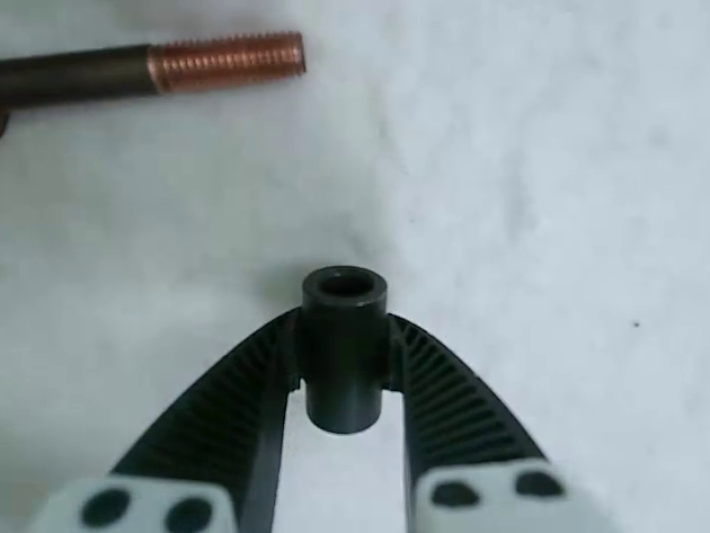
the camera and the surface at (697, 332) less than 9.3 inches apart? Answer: Yes
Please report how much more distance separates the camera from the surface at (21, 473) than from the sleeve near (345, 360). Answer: 1.6 inches
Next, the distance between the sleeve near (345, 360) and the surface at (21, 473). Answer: 4.5 inches
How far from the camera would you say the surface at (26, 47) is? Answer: 4.4 inches
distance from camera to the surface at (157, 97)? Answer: 4.5 inches
